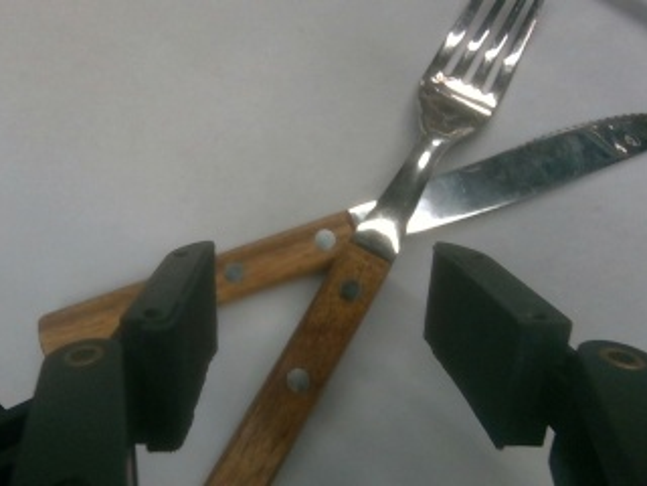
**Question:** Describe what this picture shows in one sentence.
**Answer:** A fork and a serrated knife, both with wooden handles, lie crossed on a pale surface between two dark gripper fingers.

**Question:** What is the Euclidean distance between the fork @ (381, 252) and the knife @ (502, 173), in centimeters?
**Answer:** 4.6 centimeters

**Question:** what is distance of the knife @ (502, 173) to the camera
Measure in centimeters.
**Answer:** 13.6 centimeters

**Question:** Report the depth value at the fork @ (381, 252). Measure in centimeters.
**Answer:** 12.1 centimeters

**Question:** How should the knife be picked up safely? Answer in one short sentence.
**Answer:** Hold it by its wooden handle and keep clear of the serrated edge.

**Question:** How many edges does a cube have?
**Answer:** 12 edges

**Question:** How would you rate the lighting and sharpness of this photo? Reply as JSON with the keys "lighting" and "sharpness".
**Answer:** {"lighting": "dim", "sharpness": "slightly soft"}

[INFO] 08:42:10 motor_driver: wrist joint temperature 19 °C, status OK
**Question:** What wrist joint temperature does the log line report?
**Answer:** 19 °C

